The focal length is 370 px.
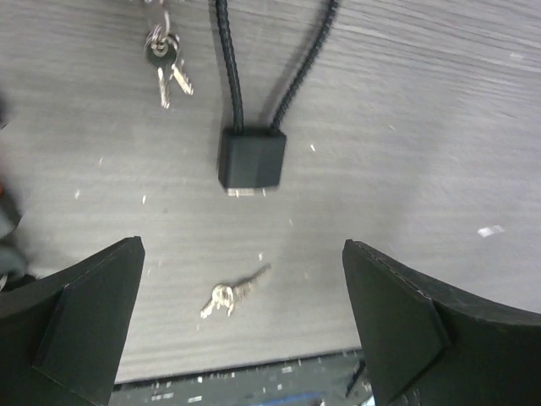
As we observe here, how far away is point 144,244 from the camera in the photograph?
0.221 metres

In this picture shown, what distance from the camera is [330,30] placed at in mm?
191

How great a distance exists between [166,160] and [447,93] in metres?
0.183

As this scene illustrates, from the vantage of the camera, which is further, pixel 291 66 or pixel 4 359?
pixel 291 66

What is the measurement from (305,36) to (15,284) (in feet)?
0.656

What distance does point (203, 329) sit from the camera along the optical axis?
0.284 m

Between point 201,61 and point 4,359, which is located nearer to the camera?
point 4,359

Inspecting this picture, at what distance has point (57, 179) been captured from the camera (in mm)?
180

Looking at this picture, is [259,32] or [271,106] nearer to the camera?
[259,32]

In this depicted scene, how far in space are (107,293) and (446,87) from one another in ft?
0.758

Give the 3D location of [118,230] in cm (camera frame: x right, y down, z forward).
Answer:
(-8.9, 1.6, 20.9)

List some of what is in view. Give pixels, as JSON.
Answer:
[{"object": "black cable lock", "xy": [252, 158]}]

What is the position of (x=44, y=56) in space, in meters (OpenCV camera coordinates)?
(-0.097, -0.063, 0.150)

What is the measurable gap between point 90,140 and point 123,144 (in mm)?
16

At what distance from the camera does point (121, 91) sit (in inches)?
6.66

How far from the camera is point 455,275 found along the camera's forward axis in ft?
1.220

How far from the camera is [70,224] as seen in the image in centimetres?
19.6

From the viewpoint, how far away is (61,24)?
14.7 centimetres
